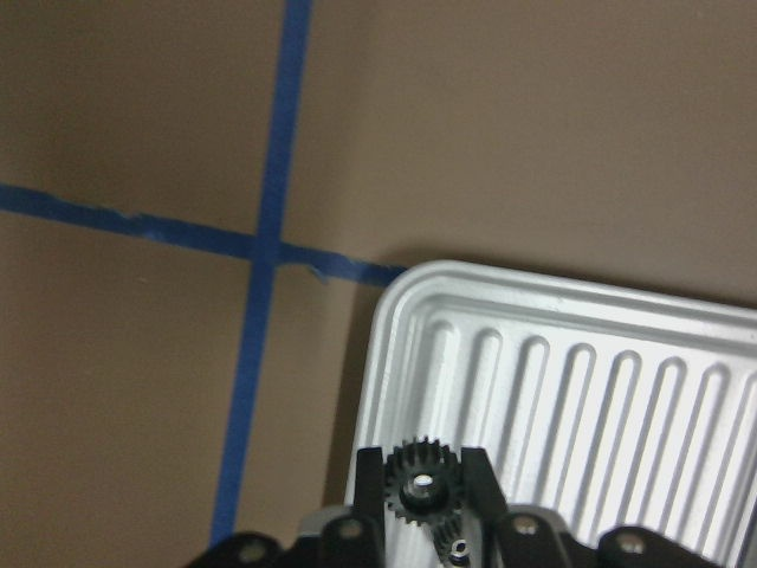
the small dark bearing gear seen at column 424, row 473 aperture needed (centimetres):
1.9
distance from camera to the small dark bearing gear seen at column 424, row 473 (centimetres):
14.2
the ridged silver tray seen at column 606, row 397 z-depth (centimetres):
23.6
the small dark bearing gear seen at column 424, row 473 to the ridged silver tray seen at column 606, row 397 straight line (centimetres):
12.7
